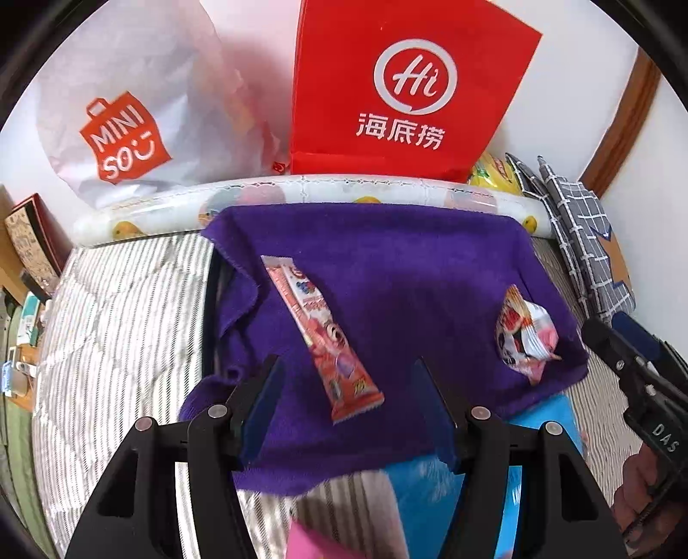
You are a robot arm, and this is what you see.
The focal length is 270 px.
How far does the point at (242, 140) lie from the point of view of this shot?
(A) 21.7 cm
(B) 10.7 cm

A

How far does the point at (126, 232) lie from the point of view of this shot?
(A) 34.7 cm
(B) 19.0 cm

B

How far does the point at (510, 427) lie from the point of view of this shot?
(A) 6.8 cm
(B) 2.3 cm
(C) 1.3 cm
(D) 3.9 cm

A

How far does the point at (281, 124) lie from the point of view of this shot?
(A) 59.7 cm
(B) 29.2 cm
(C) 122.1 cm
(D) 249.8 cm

B

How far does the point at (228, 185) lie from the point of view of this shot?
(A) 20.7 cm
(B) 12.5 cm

A

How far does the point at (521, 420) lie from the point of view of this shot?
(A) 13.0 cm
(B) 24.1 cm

A

